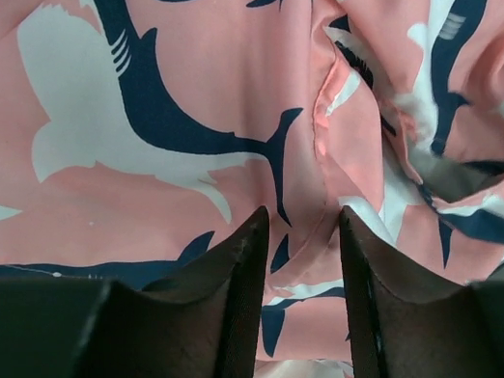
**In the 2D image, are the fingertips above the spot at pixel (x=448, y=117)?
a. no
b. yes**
a. no

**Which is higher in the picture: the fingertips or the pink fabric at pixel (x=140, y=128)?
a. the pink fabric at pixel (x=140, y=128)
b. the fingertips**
a. the pink fabric at pixel (x=140, y=128)

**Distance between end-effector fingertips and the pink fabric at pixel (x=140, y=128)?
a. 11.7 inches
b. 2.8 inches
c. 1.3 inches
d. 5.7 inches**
b. 2.8 inches

